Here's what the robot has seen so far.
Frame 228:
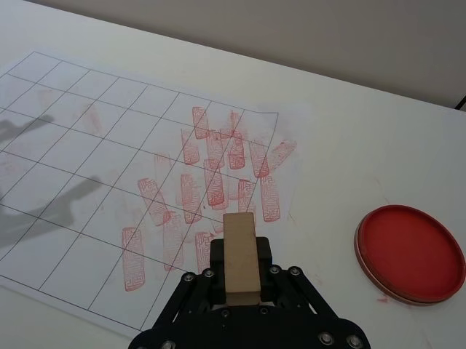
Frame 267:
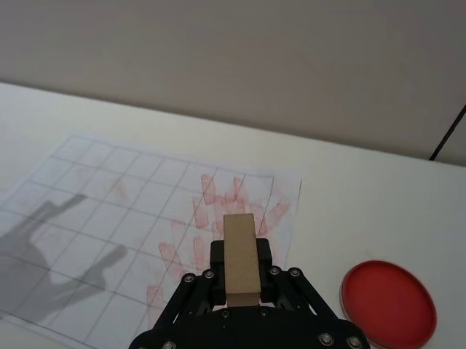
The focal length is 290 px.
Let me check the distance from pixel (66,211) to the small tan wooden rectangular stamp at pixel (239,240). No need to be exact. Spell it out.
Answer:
nine inches
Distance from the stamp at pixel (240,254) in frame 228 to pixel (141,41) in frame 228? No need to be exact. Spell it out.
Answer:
eleven inches
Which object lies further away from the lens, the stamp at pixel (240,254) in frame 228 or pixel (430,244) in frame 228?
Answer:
pixel (430,244) in frame 228
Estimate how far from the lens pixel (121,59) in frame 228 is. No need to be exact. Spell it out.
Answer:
twelve inches
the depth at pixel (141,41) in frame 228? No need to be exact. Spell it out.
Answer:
thirteen inches
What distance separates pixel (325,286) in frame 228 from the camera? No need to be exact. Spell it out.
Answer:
seven inches
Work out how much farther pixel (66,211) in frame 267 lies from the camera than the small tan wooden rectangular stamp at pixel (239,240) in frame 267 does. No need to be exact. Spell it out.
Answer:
five inches
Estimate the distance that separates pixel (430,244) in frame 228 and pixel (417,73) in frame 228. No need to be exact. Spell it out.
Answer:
seven inches
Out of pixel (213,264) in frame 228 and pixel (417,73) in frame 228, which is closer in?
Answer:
pixel (213,264) in frame 228
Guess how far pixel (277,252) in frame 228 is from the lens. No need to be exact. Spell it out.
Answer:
eight inches
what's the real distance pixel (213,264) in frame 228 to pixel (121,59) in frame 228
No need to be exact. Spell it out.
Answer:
ten inches
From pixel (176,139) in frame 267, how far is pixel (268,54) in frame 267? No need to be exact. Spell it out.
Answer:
six inches
